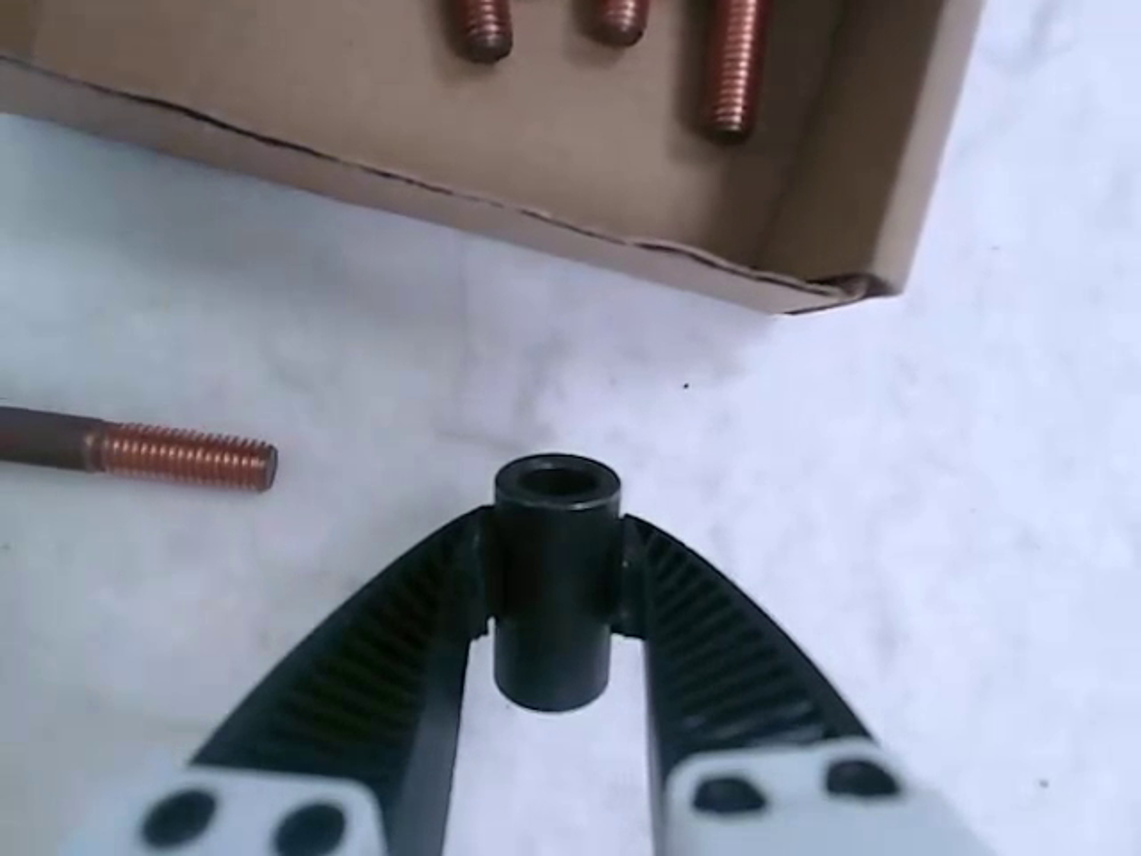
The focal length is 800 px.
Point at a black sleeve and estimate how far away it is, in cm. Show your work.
Pixel: (555, 589)
Edges: (546, 710), (559, 455)
Size in the image = √((559 - 546)² + (710 - 455)²) = 255 px
True size ≈ 4.1 cm
Depth = focal length · true size / size in the image = 800 · 4.1 / 255 = 12.9 cm
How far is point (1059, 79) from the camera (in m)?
0.157
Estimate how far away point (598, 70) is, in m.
0.155
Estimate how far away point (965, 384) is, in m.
0.157
